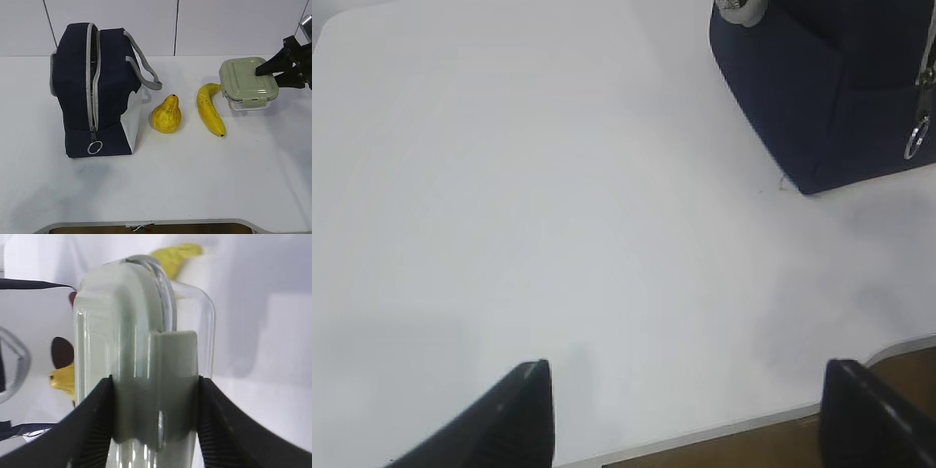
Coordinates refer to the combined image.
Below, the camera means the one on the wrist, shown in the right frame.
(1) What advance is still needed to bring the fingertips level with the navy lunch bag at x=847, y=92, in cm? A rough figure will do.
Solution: Roughly 26 centimetres.
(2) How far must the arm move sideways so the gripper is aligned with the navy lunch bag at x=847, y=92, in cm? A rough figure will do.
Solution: It's 10 centimetres to the right.
